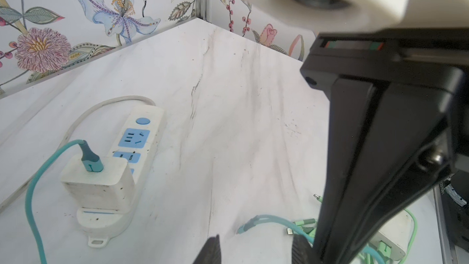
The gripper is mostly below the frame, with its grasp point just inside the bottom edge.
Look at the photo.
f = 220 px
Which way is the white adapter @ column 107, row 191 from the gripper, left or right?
left

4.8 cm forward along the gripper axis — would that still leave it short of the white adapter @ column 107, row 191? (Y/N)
Y

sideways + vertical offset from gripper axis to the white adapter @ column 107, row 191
14.9 cm left / 6.8 cm down

